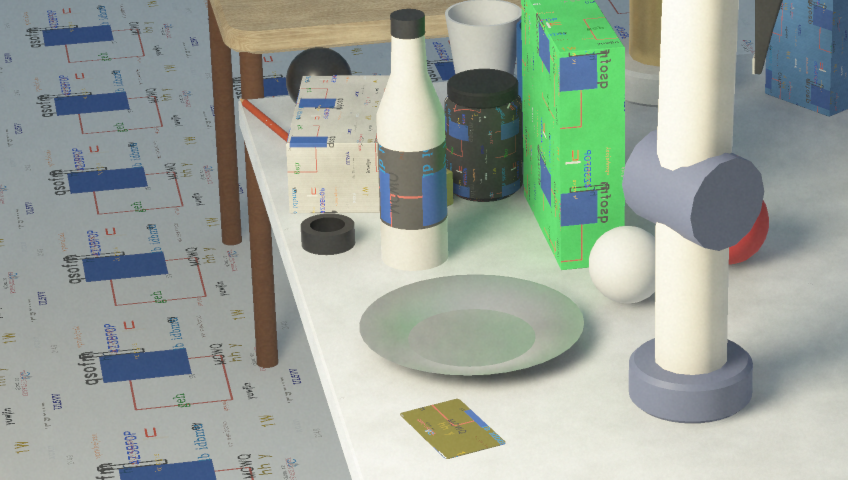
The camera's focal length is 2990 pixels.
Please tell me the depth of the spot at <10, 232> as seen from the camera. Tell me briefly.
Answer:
Roughly 4.23m.
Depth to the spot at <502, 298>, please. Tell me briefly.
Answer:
The spot at <502, 298> sits about 2.58m away.
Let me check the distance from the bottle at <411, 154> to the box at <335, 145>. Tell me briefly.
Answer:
Roughly 0.15m.
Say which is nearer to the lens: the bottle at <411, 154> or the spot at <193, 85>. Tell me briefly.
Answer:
Going with the bottle at <411, 154>.
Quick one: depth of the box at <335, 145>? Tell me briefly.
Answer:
2.74m, roughly.
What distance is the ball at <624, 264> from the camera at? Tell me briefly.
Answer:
I'd say 2.54m.
